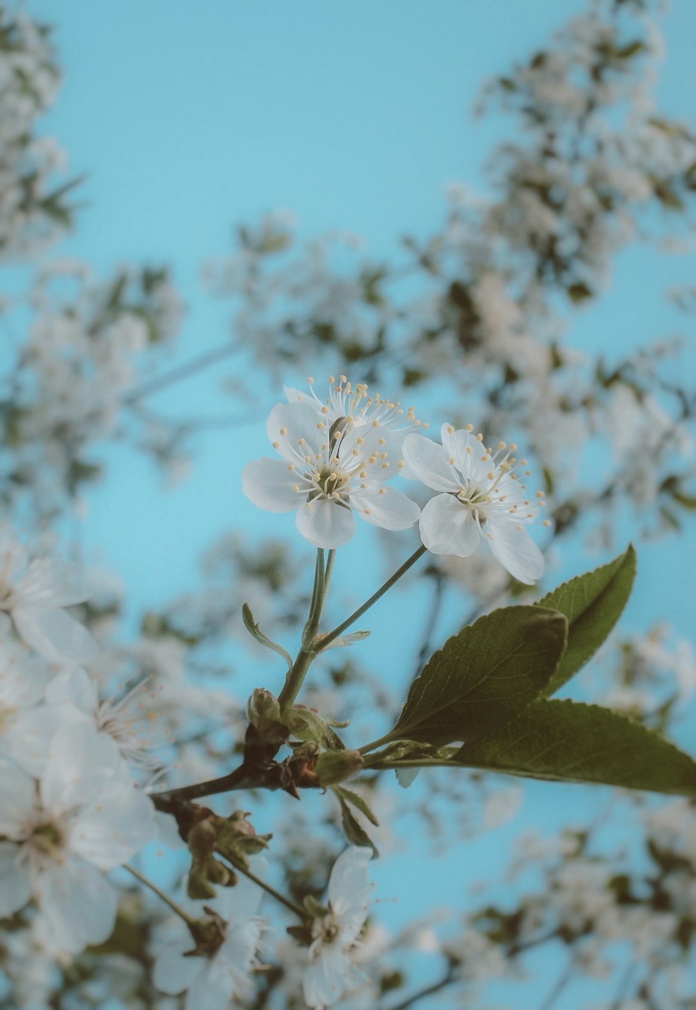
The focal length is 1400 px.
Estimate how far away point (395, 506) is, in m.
0.25
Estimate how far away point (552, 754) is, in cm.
23.8
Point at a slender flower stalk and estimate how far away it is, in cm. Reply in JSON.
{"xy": [161, 895], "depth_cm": 24.2}
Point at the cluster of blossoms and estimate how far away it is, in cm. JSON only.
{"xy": [370, 458], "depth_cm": 25.7}
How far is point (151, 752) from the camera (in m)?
0.27
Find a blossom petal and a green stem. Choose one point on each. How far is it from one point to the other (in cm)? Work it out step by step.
Blossom petal: at (76, 904), depth ≈ 21.7 cm
Green stem: at (306, 636), depth ≈ 23.9 cm
Offset across the image ≈ 5.3 cm
Depth offset = 23.9 - 21.7 = 2.2 cm
Total distance = √(offset across the image² + depth offset²) = √(5.3² + 2.2²) = 5.7 cm
